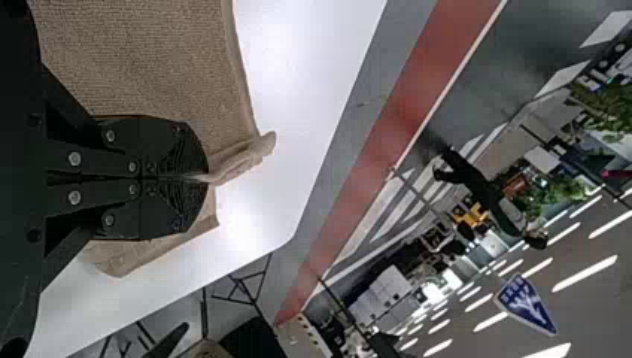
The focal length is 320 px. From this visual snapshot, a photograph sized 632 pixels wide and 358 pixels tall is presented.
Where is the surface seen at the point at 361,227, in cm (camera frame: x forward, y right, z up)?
(475.2, 66.5, -73.2)

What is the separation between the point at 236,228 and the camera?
0.599 meters

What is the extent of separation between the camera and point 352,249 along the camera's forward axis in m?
5.541

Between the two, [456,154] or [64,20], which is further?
[456,154]

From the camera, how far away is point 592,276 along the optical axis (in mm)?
5223

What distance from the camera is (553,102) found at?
6.893m

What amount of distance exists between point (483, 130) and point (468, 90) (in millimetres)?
2168

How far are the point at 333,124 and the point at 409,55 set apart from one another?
6.029ft

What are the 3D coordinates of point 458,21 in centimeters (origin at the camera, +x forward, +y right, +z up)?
(219.4, 97.4, 107.0)

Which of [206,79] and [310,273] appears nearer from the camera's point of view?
[206,79]

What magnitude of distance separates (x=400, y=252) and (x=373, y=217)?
500.9cm

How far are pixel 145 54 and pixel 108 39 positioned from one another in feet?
0.093

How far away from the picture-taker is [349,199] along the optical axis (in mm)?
3496

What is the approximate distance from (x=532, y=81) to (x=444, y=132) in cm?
216.2

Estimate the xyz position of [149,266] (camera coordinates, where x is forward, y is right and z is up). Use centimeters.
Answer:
(50.8, -26.3, -14.0)

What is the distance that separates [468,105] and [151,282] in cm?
387.9

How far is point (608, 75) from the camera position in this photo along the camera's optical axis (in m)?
7.016

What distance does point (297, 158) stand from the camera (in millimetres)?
548

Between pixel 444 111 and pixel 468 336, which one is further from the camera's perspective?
pixel 468 336

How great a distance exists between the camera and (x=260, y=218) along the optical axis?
62.5 cm

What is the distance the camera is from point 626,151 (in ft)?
34.738

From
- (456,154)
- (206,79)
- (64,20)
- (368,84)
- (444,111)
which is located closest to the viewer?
(64,20)

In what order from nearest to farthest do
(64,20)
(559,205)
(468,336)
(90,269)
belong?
(64,20) → (90,269) → (468,336) → (559,205)
